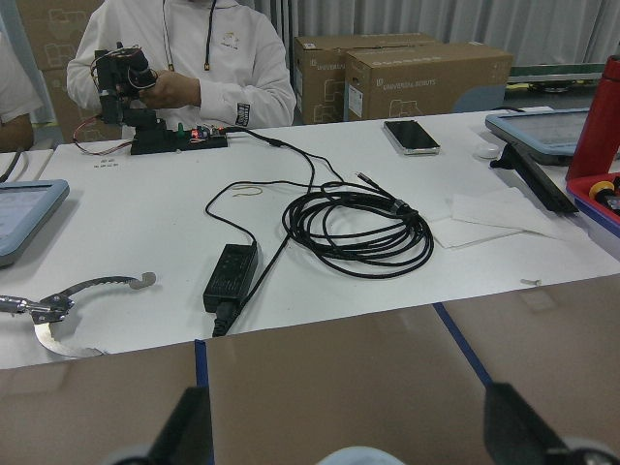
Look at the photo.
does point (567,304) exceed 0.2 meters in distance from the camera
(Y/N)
Y
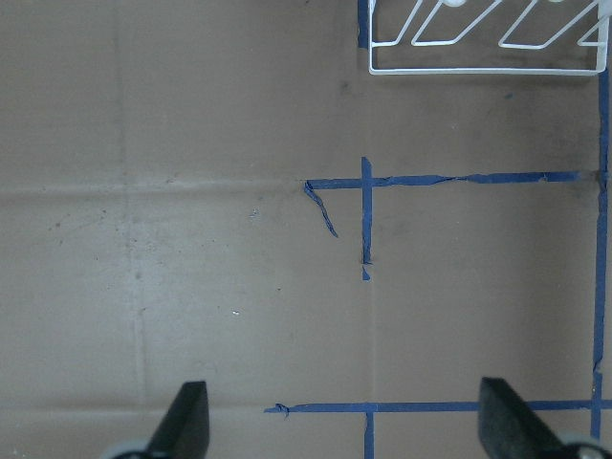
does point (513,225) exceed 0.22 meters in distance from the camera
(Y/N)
Y
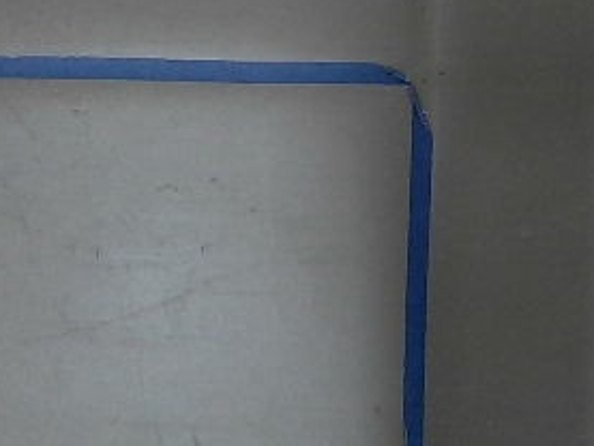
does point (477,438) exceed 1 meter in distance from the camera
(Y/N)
N
